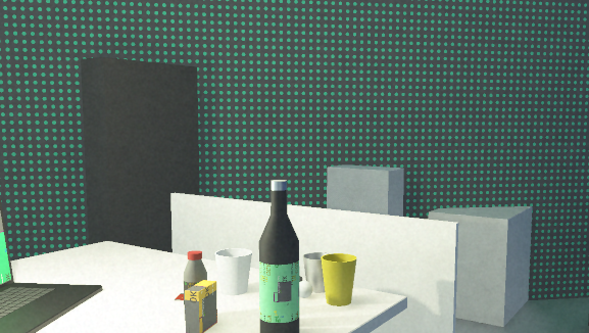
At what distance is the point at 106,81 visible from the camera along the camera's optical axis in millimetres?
2648

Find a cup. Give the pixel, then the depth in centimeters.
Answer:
(234, 270), 133.3 centimeters

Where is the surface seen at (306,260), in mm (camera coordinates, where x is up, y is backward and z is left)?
(-226, -1354, -30)

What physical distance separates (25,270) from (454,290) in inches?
46.80

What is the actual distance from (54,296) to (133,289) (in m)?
0.175

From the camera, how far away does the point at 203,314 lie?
1.109 metres

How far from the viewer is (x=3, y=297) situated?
1.309 meters

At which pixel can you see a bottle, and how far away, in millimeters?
(279, 273), 1041 millimeters

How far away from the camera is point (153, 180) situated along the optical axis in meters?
2.892

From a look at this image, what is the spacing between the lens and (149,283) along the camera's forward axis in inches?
57.23

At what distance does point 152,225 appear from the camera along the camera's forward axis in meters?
2.899

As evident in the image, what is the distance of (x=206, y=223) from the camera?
82.72 inches

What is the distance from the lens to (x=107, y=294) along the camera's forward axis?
136.5 cm

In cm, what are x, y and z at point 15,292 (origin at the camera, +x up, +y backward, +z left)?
(-29.4, -135.0, 64.6)

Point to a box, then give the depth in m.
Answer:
(200, 307), 1.096 m
